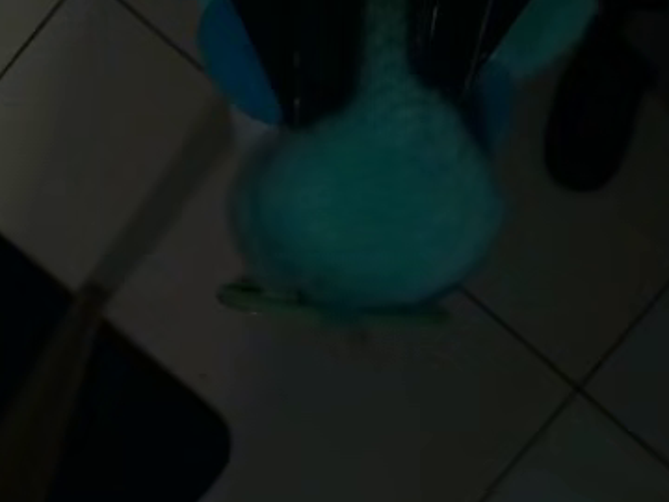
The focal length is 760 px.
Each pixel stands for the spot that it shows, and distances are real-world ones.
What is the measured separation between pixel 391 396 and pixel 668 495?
25.5cm

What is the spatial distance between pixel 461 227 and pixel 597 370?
632 mm

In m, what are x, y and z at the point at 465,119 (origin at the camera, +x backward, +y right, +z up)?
(-0.091, 0.016, 0.016)

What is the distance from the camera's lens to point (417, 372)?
0.684 m

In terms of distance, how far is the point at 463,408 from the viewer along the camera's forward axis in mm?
684

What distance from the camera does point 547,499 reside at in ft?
2.250

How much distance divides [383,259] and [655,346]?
65.1cm

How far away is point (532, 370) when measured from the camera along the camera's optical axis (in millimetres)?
682

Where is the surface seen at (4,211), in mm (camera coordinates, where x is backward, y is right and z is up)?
(-662, -296, 36)

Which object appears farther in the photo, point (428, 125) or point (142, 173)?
point (142, 173)

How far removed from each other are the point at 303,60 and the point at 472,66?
0.019 meters

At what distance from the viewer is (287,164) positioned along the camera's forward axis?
0.303 feet

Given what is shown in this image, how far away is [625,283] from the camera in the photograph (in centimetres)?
67.9

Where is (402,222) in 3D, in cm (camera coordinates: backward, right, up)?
(-9.3, 0.8, 0.4)

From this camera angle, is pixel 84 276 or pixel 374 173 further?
pixel 84 276

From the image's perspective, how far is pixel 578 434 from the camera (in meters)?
0.685

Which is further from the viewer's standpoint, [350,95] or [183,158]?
[183,158]

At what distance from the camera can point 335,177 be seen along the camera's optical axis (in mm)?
91

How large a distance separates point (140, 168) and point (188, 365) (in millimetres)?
181

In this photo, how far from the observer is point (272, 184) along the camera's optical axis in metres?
0.095
